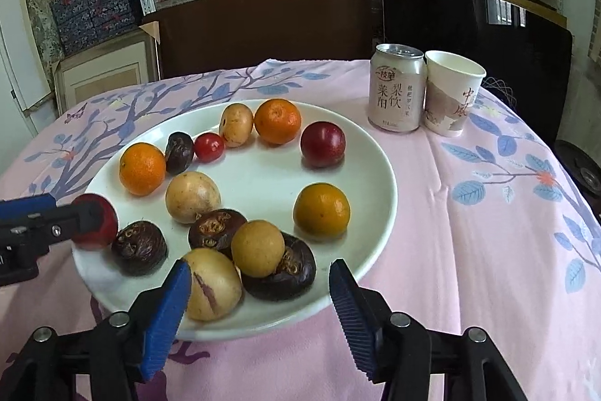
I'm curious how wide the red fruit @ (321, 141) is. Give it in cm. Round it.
4

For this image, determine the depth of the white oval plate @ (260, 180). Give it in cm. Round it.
25

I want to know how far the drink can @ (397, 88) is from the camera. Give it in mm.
247

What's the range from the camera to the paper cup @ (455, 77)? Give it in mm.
212

